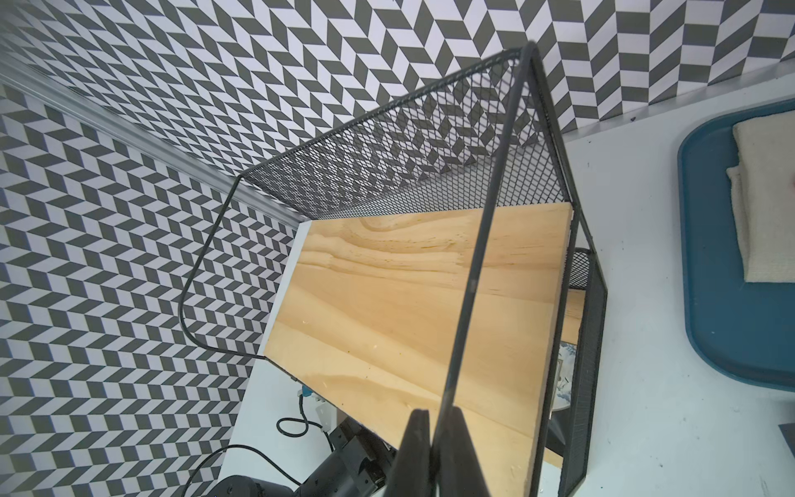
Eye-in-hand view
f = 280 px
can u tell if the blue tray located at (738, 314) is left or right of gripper Easy: right.
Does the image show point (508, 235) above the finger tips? Yes.
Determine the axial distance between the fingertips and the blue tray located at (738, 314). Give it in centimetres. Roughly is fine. Around 13 cm forward.
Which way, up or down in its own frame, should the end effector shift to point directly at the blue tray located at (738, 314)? Move the gripper down.
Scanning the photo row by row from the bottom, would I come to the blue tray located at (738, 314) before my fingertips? No.
